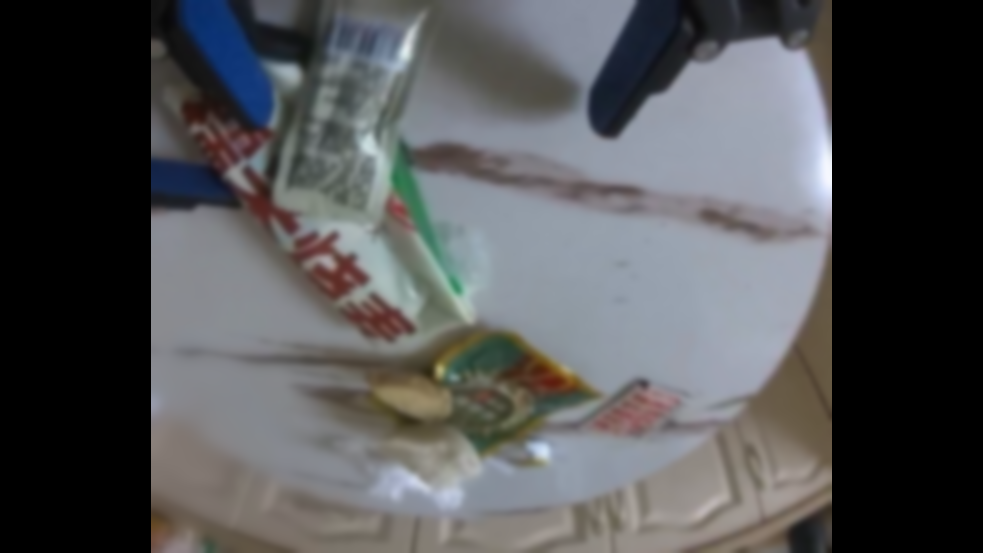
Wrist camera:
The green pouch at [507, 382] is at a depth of 20.7 cm.
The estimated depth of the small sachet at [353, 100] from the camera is 10.3 cm.
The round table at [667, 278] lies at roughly 17.4 cm from the camera.
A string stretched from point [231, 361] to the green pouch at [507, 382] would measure 18.5 cm.
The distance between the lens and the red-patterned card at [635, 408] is 24.3 cm.
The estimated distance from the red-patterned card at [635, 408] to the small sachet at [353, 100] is 24.5 cm.
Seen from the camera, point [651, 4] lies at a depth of 6.8 cm.
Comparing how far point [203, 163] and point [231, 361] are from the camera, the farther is point [231, 361].
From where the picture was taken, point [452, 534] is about 65.8 cm away.
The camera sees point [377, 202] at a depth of 12.3 cm.
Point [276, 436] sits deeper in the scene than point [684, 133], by 15.9 cm.
